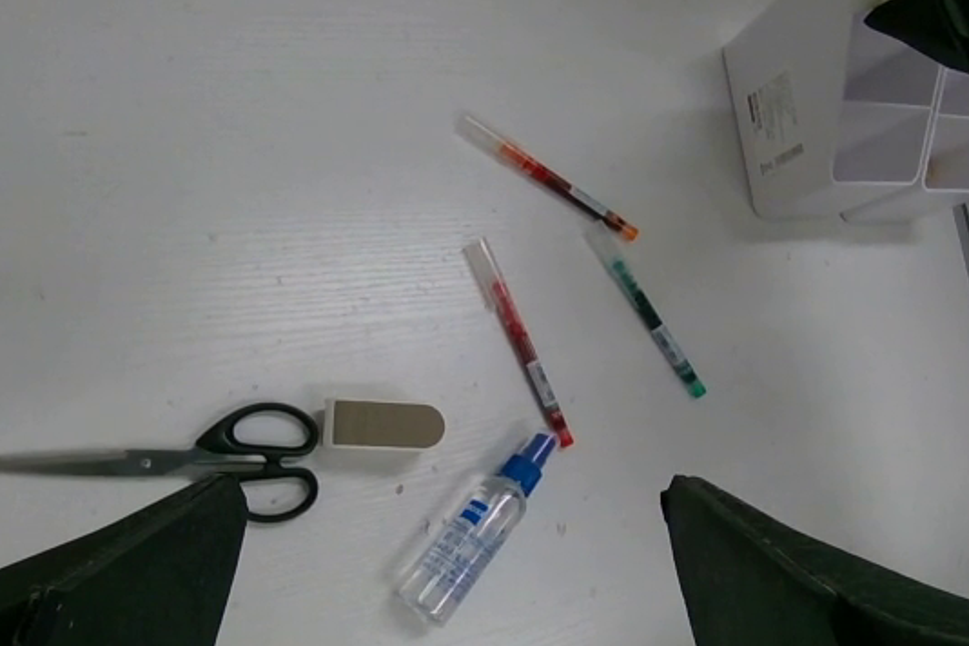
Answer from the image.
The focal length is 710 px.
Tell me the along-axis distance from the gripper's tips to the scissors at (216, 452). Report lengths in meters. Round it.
0.14 meters along the approach axis.

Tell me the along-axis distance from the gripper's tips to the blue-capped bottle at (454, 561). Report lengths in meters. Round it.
0.10 meters along the approach axis.

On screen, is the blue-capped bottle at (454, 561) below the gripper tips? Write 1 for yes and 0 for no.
1.

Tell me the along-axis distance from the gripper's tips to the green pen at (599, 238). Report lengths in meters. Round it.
0.31 meters along the approach axis.

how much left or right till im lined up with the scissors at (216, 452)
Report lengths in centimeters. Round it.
About 13 centimeters left.

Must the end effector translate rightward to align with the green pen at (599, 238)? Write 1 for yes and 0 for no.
1

